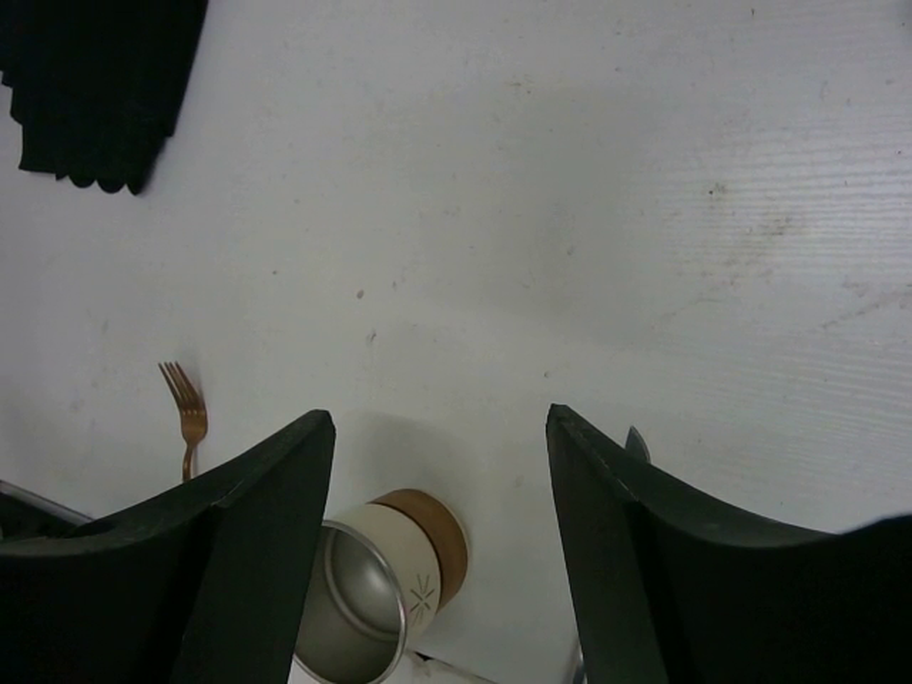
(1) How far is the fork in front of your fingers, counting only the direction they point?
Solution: 5.3 inches.
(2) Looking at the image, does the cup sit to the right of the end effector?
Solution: No.
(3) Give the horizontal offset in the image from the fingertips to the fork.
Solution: Left: 7.2 inches.
